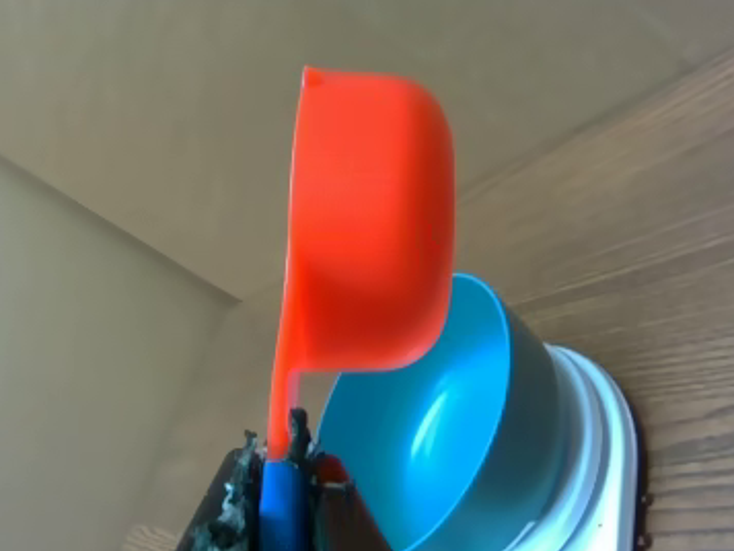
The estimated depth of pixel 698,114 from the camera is 453 mm.
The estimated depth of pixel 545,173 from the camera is 563 mm.
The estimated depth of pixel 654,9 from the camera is 450 mm.
